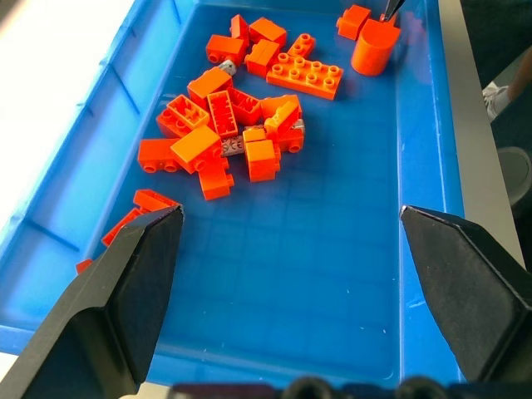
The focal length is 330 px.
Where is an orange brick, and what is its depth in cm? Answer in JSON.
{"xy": [314, 78], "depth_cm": 26.2}
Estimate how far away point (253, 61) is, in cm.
27.2
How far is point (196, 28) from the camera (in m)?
0.305
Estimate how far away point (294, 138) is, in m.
0.234
